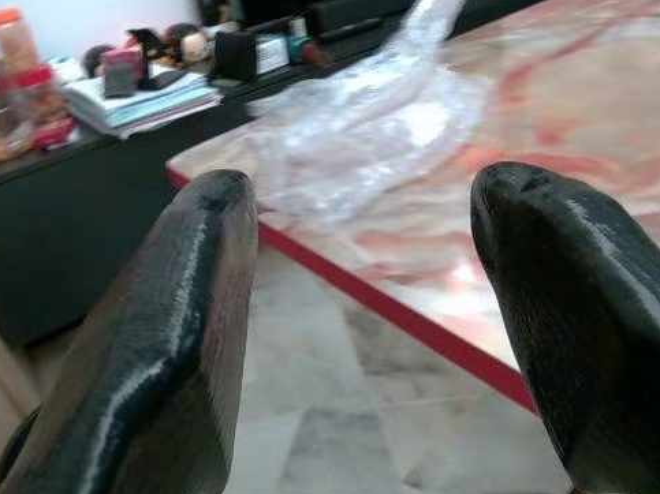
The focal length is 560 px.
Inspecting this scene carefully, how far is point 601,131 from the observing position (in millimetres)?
377

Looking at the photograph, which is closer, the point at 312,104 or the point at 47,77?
the point at 312,104

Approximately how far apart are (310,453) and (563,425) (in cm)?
104.6

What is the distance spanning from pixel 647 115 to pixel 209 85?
100.1 centimetres

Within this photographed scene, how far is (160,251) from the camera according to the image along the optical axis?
65 millimetres

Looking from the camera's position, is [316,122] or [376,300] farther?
[316,122]

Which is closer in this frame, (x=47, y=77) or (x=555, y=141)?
(x=555, y=141)

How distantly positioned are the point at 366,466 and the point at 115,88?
0.849 metres

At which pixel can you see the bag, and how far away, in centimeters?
(375, 115), 33.0 centimeters

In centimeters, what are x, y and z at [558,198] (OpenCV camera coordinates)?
(3.0, -0.6, 7.4)

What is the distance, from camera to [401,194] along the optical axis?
0.340 metres

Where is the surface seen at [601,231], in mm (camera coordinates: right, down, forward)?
(32, -2, 67)

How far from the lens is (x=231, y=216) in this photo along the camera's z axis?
0.244 feet

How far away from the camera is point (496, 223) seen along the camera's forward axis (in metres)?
0.087

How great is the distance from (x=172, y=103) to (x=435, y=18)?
2.613 feet

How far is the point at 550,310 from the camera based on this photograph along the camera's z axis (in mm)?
73

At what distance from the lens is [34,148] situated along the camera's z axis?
103.0 cm

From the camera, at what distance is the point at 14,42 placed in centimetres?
105.1
